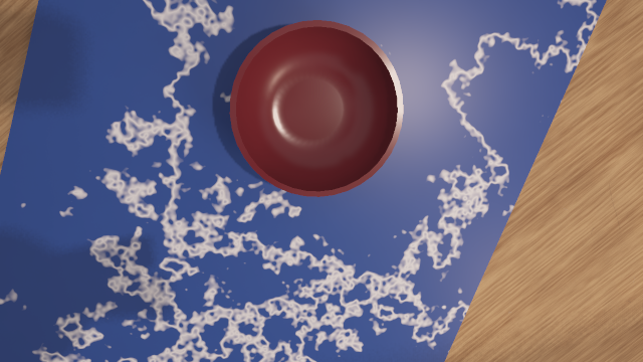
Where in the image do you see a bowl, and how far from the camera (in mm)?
[316, 108], 240 mm

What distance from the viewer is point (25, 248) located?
0.242 m

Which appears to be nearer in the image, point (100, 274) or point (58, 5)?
point (58, 5)

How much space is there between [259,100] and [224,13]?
0.049 m

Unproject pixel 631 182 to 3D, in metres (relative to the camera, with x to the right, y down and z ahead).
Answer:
(0.202, 0.001, 0.280)

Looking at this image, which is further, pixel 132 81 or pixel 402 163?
pixel 402 163

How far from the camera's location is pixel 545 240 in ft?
0.925

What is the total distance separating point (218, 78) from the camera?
0.234 meters

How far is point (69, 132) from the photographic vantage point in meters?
0.231

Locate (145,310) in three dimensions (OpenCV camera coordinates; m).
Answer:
(-0.107, 0.078, 0.259)

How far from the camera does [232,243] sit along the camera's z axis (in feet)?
0.840

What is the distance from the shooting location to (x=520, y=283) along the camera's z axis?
28.7cm

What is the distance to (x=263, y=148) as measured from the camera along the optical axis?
232 millimetres

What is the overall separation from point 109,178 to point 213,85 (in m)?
0.078

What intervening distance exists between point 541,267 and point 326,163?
165 millimetres

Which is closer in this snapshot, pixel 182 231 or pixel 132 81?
pixel 132 81

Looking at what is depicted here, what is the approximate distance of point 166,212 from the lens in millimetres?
247

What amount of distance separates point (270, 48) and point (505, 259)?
0.200 meters
